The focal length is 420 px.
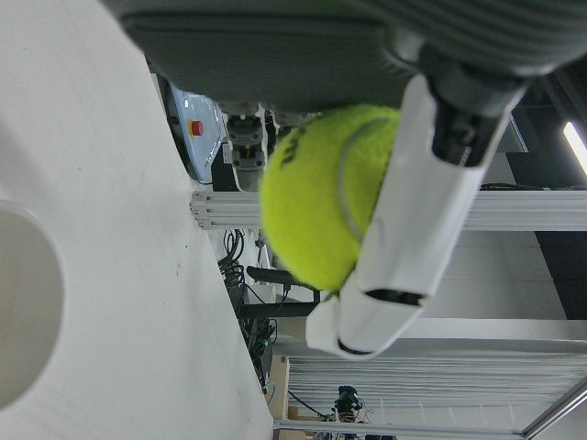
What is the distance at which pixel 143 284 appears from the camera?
528mm

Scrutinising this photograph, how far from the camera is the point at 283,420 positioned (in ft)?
5.395

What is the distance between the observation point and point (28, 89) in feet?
1.080

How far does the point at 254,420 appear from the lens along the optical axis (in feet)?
4.112

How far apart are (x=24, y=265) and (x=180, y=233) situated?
42.9cm

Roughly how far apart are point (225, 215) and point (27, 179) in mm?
387

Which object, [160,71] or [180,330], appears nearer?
[160,71]

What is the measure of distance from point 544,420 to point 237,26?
1732 mm

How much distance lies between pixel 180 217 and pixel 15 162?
33.8cm

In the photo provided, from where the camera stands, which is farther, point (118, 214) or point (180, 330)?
point (180, 330)

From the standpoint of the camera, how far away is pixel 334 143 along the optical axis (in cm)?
10.1

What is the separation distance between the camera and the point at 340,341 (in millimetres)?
115

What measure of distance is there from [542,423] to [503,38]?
1.741 metres

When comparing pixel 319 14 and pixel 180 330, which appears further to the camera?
pixel 180 330

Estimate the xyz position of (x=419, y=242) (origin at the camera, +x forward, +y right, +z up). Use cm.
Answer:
(8.4, 2.5, -0.5)

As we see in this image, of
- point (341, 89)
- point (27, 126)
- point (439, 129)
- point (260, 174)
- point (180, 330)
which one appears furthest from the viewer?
point (180, 330)

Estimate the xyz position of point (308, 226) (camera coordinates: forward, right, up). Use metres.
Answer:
(0.105, 0.003, -0.002)

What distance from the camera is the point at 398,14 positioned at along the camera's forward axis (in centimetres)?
6.2

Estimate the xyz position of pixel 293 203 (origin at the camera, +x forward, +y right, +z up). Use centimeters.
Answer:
(10.5, 0.0, 0.4)

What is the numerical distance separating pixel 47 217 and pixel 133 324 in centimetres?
19.7

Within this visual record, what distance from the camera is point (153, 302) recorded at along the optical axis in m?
0.559

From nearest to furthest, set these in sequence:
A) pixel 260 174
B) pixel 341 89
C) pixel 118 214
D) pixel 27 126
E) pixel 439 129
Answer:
pixel 439 129 → pixel 341 89 → pixel 260 174 → pixel 27 126 → pixel 118 214

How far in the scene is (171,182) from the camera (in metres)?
0.613
